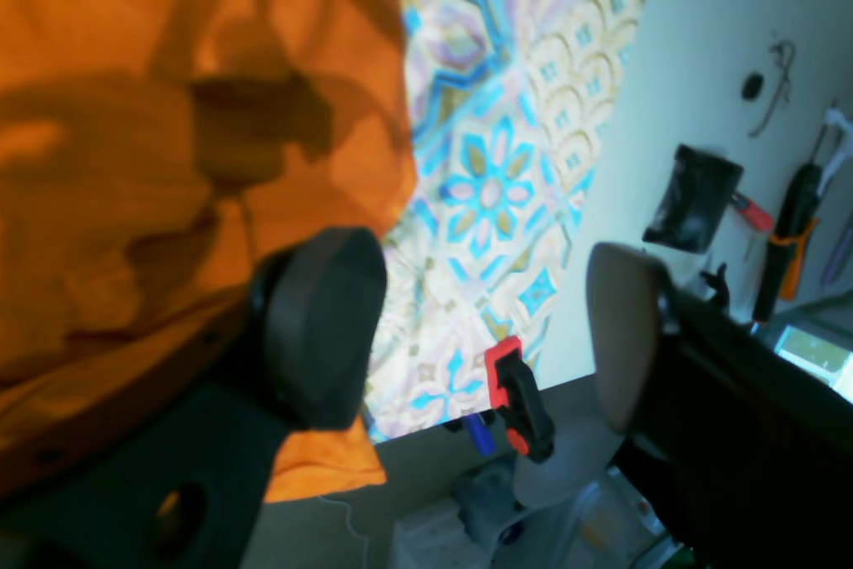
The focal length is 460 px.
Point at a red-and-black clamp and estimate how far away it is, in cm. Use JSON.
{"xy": [516, 401], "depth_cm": 32.0}
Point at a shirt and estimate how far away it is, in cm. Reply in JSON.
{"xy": [104, 167], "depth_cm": 14.3}
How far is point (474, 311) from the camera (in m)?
0.28
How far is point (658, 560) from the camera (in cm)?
143.5
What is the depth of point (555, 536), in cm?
194.7
